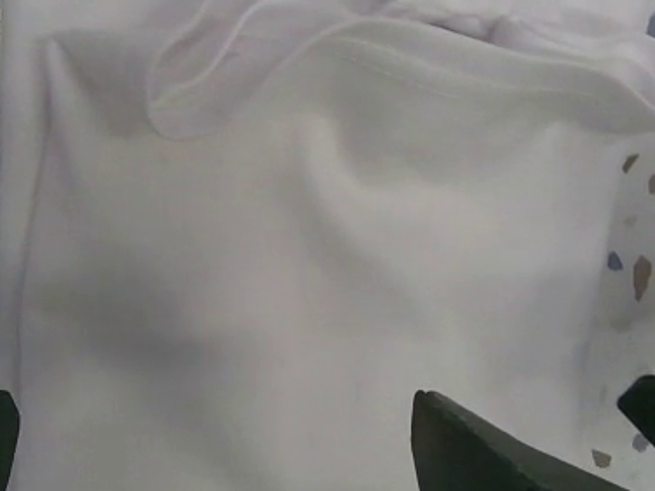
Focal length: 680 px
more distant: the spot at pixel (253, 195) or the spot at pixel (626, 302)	spot at pixel (626, 302)
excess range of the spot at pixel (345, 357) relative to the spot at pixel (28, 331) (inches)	2.4
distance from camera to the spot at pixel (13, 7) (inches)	6.4
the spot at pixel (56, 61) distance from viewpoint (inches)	6.7
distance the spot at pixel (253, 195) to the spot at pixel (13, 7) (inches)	3.2
